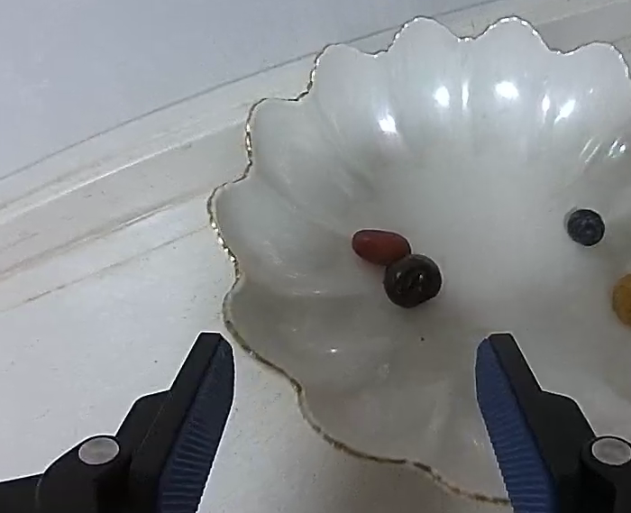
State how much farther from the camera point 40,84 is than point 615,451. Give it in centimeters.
19.5
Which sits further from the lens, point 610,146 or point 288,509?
point 610,146
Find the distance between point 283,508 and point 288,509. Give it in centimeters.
0.3
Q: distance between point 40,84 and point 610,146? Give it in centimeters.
34.0
